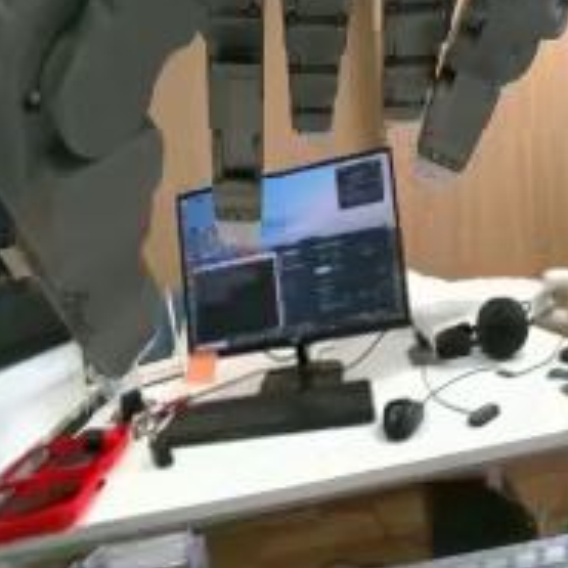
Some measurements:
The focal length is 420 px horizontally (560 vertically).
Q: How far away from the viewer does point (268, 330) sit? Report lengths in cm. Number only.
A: 103
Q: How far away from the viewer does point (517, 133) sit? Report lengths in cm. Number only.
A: 252
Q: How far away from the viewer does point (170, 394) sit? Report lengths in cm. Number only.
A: 117
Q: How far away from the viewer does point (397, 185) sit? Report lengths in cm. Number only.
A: 252
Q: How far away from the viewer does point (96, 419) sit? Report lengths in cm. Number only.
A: 109
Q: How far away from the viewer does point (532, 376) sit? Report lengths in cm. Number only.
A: 84
